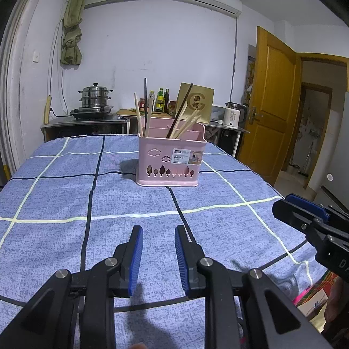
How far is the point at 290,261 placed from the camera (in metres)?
0.207

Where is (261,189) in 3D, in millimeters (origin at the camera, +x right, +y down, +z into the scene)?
(249, 38, 426)

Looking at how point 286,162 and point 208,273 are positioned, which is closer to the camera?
point 208,273

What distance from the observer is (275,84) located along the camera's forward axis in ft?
4.424

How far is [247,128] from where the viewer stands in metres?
1.513

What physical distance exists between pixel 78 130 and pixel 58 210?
1.241 metres

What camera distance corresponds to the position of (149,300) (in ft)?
0.472

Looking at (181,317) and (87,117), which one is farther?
(87,117)

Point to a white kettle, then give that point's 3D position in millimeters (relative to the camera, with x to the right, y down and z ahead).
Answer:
(233, 114), at (538, -544, 1354)

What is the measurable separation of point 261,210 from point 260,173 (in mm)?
1762

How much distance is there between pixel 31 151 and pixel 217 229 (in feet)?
4.380

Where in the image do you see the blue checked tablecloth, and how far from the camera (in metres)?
[55,199], 0.262 metres

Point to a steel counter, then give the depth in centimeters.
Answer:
(87, 122), 108.3 centimeters

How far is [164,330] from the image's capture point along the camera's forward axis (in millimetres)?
113

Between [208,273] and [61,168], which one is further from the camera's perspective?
[61,168]

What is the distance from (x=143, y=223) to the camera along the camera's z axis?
10.13 inches

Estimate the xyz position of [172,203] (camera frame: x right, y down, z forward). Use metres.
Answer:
(-0.004, 0.056, 0.315)

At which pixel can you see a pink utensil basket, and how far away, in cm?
(170,158), 35.1 cm

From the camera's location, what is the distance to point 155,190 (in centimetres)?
34.6

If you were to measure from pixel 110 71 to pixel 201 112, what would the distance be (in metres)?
1.009

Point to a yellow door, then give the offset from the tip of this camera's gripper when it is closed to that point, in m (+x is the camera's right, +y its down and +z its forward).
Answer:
(269,107), offset (1.052, -0.781, 1.340)

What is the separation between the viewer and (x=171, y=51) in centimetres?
137.2

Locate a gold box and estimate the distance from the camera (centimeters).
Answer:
(197, 103), 125.8 centimeters
